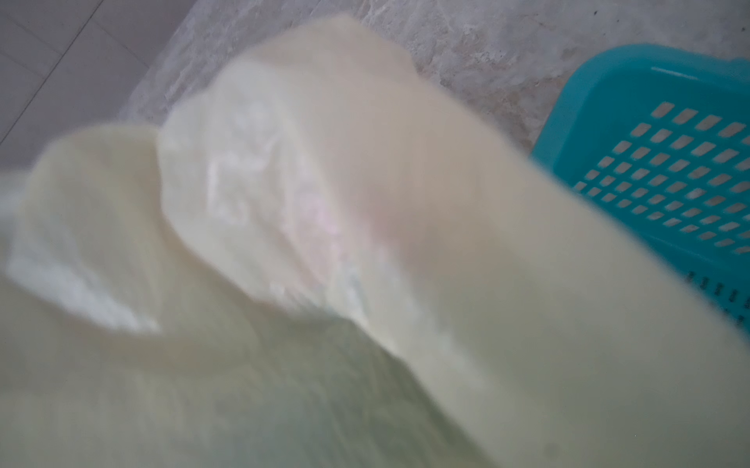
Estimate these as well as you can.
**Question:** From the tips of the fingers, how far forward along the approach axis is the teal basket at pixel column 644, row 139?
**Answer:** 4.1 inches

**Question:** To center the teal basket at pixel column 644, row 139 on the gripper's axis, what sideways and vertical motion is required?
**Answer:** Right 6.5 inches; up 2.8 inches

